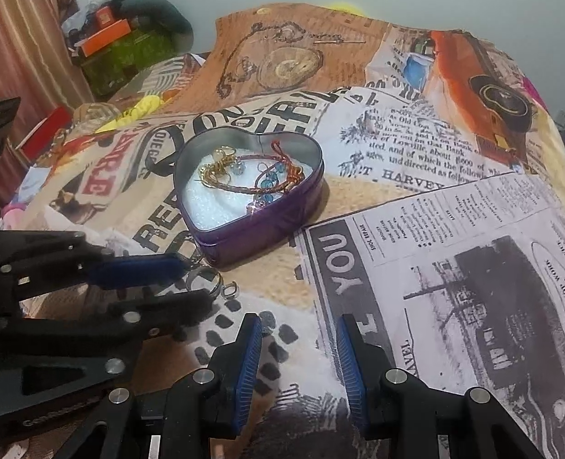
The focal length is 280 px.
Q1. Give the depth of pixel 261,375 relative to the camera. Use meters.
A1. Depth: 0.119 m.

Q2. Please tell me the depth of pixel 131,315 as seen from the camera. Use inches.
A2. It's roughly 4.1 in from the lens.

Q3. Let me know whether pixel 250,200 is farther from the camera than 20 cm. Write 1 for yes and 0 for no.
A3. 0

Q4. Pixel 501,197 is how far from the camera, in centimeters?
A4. Close to 17.1 cm.

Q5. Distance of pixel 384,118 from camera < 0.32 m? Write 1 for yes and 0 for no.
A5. 1

